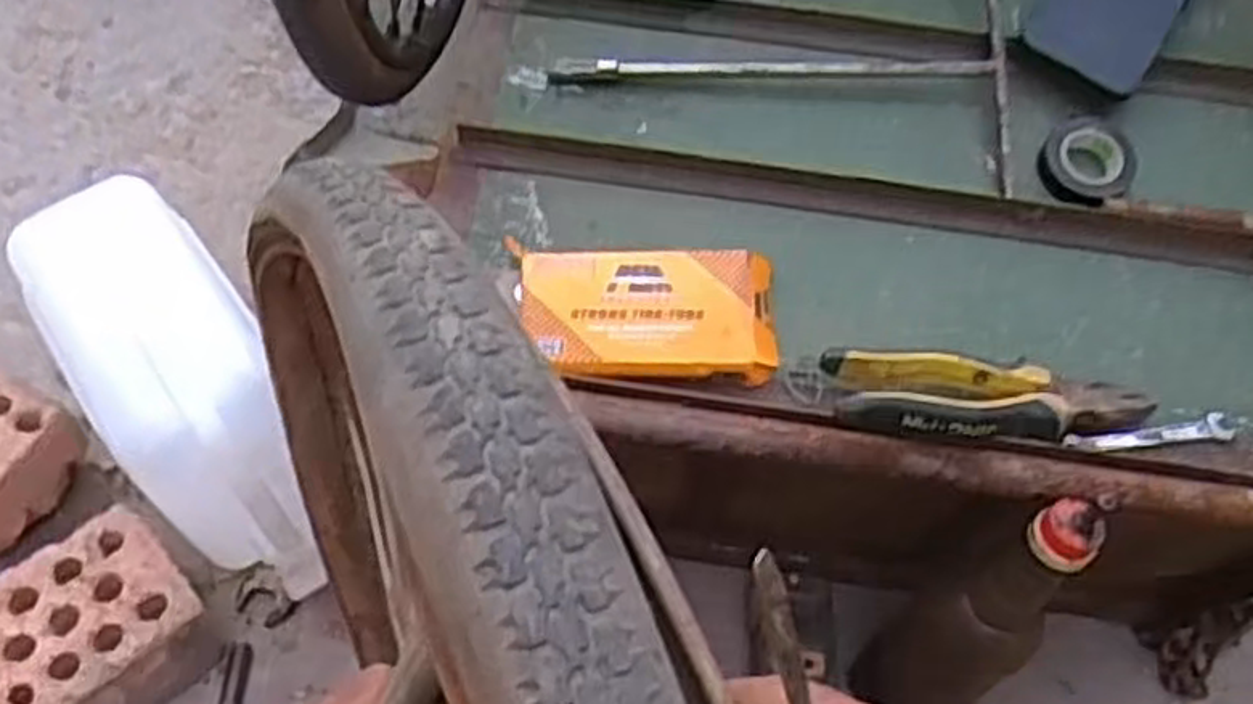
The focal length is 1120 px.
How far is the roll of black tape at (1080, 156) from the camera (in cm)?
71.6
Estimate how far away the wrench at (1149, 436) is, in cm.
65.3
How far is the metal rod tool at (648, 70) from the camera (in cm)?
72.6
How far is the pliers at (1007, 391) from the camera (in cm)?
63.7
